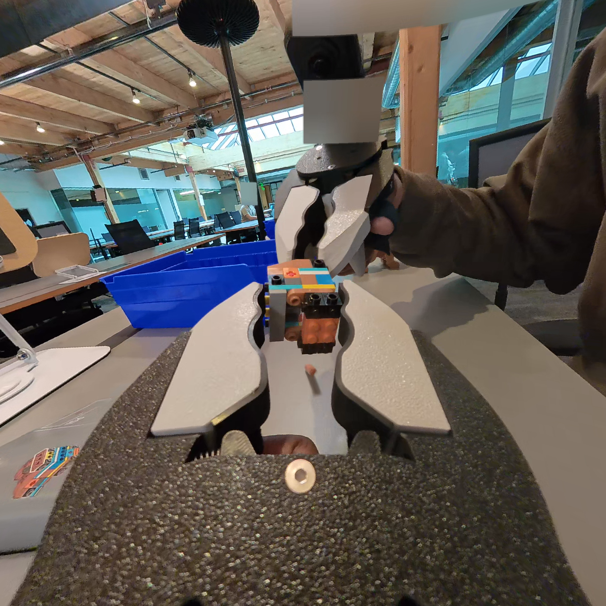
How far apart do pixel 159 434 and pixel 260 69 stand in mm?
6352

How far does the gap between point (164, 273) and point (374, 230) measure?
32.1cm

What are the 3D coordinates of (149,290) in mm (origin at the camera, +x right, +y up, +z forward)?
(-249, 20, 411)

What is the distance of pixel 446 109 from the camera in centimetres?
443.8

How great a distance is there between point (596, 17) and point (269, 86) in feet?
14.841

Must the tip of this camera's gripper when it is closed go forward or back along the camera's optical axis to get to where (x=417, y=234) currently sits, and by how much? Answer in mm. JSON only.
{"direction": "forward", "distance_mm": 156}

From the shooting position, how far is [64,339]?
477 mm

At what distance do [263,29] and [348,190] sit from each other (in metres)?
5.249

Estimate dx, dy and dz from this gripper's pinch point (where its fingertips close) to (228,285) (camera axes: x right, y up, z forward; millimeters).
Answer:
(-106, 16, 220)

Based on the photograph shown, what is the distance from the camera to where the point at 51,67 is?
308.3 centimetres

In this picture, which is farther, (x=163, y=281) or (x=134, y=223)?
(x=134, y=223)

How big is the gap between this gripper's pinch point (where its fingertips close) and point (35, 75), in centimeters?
531.5

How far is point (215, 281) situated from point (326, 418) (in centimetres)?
24.7

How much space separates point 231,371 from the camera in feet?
0.253

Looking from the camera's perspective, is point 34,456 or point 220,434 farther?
point 34,456

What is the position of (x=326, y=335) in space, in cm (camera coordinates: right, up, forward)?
(1.1, -1.6, 12.2)

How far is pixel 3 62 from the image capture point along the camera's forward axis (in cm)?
321.3

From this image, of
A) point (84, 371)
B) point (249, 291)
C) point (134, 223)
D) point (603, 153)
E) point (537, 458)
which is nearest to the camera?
point (249, 291)

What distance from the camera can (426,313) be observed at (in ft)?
1.161

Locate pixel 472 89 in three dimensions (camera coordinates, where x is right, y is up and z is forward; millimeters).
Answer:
(2716, 3418, 4070)

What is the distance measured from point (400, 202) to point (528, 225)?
178mm

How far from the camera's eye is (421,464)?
5.5 centimetres

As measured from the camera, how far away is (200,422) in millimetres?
64

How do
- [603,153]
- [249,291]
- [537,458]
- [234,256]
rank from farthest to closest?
[234,256], [603,153], [537,458], [249,291]

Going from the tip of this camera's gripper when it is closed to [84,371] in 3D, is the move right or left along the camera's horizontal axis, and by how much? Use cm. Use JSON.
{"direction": "left", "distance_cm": 30.4}

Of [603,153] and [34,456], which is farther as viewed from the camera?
[603,153]

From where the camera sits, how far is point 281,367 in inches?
11.45
